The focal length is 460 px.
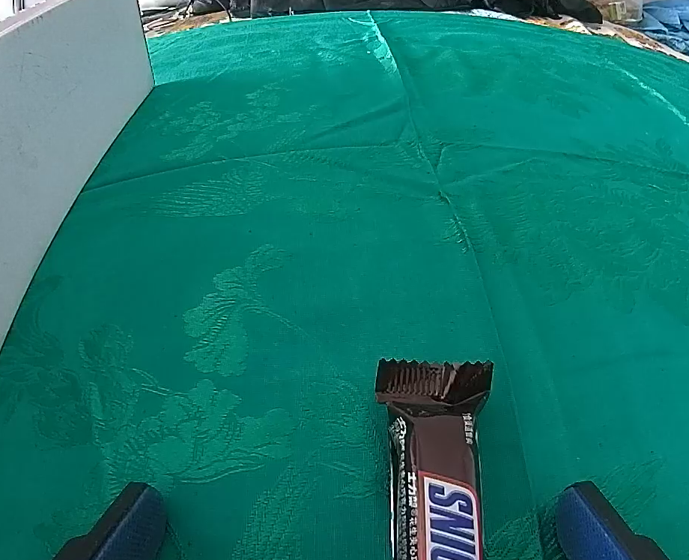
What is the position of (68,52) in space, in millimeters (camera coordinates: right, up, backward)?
(-143, 126, -190)

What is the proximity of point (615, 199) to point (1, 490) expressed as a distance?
0.278m

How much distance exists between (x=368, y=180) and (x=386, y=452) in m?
0.125

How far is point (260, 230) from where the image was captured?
0.590 ft

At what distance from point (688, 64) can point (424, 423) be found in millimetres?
675

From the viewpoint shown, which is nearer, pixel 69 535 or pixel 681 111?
pixel 69 535

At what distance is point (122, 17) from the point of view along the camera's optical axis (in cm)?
24.9

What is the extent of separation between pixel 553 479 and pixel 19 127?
236 mm

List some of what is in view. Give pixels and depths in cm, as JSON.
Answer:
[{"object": "green cloth", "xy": [426, 176], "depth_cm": 20.3}]

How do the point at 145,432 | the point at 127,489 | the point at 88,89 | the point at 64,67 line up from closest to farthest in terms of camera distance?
1. the point at 127,489
2. the point at 145,432
3. the point at 64,67
4. the point at 88,89

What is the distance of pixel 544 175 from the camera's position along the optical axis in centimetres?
20.8

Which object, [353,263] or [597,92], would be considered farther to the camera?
[597,92]

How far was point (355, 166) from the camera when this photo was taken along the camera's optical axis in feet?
0.689

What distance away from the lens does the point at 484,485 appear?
10.5cm

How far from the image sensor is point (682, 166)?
0.230m

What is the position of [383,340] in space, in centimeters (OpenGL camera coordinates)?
(1.2, -1.8, -13.9)

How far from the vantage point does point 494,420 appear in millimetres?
119

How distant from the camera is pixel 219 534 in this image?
9.9cm
